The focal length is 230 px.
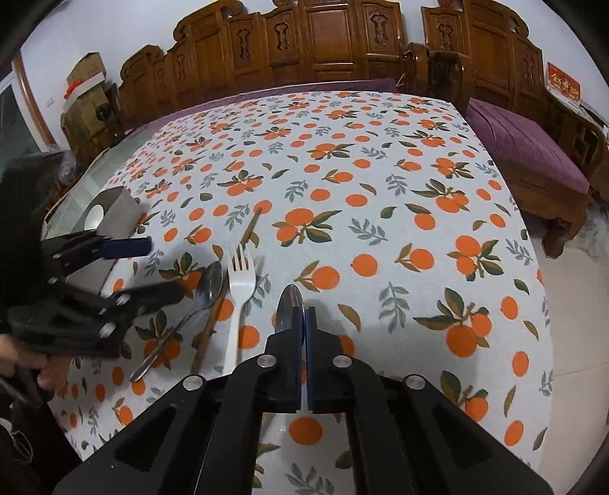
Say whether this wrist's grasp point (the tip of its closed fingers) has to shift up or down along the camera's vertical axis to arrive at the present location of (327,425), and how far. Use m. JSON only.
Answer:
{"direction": "down", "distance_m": 0.071}

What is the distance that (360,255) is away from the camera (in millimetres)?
190

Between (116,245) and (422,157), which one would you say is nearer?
(116,245)

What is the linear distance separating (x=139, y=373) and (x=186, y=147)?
1.394 feet

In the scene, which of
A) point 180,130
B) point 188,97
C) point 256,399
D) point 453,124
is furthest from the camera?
point 188,97

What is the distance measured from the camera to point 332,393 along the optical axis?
0.226 feet

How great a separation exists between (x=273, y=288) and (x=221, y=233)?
91 mm

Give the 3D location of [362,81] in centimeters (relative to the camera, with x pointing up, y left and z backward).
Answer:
(79.0, -26.9, -81.6)

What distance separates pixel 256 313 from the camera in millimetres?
176

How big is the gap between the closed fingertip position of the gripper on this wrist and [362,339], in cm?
5.0

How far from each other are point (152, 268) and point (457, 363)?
301 millimetres

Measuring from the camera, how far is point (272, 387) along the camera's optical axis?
7.2cm

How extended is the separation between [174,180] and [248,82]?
107.2 cm

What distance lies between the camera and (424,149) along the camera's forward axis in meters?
0.269

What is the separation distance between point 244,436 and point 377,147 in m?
0.325

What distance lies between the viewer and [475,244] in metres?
0.175

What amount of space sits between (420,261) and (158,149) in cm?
60.1

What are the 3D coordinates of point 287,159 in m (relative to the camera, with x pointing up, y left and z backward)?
(0.131, 0.020, -0.295)

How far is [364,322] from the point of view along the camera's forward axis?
158 millimetres

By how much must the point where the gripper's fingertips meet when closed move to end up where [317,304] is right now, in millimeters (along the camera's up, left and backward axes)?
(2, -10, -43)

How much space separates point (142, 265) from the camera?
0.231 meters

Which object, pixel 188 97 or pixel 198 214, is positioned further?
pixel 188 97

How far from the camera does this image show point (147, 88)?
1111mm

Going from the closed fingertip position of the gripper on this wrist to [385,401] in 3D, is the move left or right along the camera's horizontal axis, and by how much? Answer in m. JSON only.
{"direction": "right", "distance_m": 0.024}

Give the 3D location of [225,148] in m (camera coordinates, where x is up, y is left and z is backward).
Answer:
(0.185, 0.132, -0.354)

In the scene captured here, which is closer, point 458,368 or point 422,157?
point 458,368

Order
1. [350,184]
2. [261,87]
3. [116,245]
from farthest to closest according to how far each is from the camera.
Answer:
[261,87] > [350,184] > [116,245]
